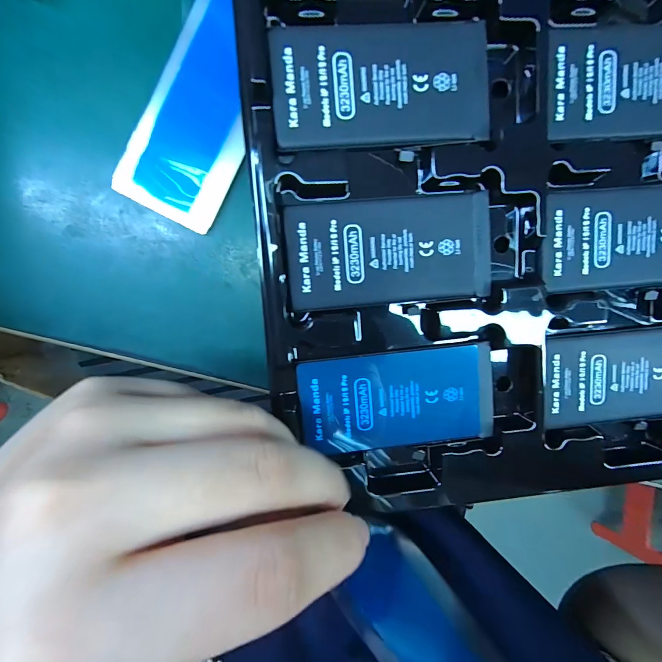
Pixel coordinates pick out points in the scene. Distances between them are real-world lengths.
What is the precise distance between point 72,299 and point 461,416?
26.9cm

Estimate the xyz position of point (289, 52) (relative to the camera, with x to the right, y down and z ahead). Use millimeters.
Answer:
(-16, -104, 126)

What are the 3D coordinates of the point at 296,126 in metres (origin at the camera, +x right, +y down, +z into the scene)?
(-0.013, -0.079, 0.130)

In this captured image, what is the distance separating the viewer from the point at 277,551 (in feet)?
0.240

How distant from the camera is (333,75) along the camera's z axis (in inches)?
5.07

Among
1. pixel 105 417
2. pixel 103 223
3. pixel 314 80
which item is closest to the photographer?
pixel 105 417

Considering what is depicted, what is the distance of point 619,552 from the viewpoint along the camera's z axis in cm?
99.0

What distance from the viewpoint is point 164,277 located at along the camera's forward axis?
0.242 m

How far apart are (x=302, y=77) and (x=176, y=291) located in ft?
0.550

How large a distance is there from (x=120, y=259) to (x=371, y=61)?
0.205m

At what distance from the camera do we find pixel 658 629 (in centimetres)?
19.3

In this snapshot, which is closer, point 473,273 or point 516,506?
point 473,273

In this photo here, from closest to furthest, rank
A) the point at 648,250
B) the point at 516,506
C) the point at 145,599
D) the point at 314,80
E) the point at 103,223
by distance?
the point at 145,599, the point at 314,80, the point at 648,250, the point at 103,223, the point at 516,506

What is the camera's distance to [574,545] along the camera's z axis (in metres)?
1.103

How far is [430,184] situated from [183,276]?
0.593ft

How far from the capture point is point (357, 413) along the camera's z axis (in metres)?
0.147

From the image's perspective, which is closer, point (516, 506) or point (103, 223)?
point (103, 223)

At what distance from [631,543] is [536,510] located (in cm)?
28.6

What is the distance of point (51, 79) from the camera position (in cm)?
23.1

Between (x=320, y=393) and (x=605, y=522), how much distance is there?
1.360m

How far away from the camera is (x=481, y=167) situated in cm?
13.3

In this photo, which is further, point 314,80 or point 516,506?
point 516,506

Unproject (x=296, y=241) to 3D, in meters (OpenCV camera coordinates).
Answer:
(-0.014, -0.036, 0.136)
